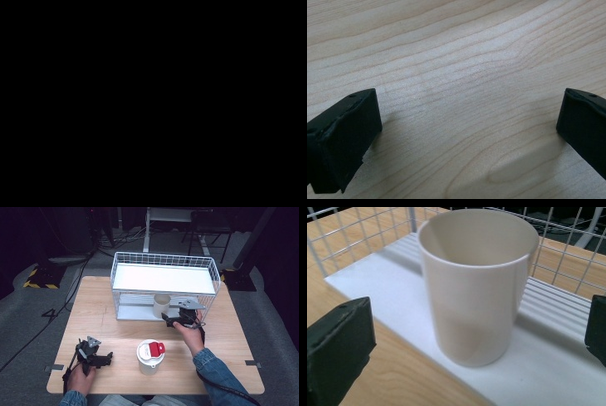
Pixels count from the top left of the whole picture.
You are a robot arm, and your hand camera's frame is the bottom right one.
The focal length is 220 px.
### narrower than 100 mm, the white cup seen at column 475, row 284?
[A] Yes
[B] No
A

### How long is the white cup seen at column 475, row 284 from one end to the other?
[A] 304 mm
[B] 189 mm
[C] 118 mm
C

